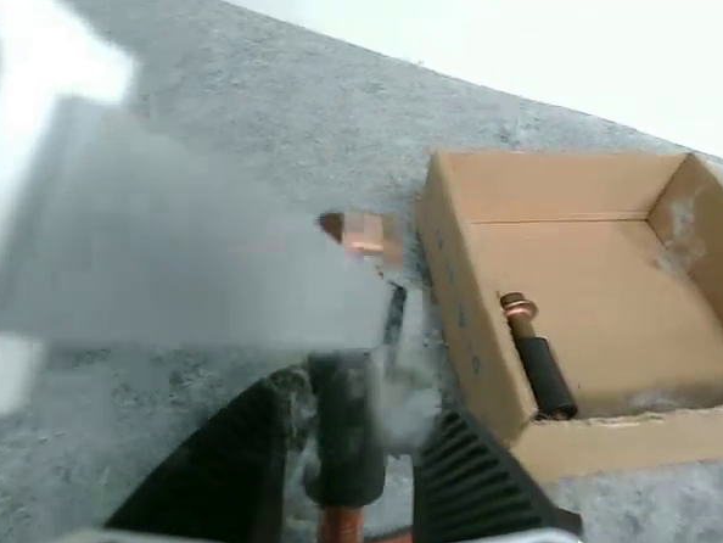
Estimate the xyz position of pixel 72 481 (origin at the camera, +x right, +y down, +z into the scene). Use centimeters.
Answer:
(-10.1, 7.3, 19.5)

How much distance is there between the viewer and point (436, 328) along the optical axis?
26.0 centimetres

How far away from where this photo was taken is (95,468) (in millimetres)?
200

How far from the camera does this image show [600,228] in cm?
32.5

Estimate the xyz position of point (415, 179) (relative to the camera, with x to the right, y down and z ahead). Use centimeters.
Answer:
(3.4, -5.8, 34.8)

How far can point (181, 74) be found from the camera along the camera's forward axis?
0.41 meters

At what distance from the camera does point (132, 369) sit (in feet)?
0.75

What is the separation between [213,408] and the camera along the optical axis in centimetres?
22.0

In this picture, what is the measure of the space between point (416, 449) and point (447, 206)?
0.17 m

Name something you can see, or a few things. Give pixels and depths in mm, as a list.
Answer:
- black sleeve (343, 436): 111 mm

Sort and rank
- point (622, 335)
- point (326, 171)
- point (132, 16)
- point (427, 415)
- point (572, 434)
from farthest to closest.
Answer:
point (132, 16)
point (326, 171)
point (622, 335)
point (572, 434)
point (427, 415)

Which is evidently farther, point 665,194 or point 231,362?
point 665,194

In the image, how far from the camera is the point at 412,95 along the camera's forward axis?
42.8 cm

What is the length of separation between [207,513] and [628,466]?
18.8 cm

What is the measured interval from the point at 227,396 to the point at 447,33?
13.69 inches

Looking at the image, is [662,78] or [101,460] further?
[662,78]

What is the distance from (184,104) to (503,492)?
36.5 centimetres

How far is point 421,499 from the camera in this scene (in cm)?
8.8
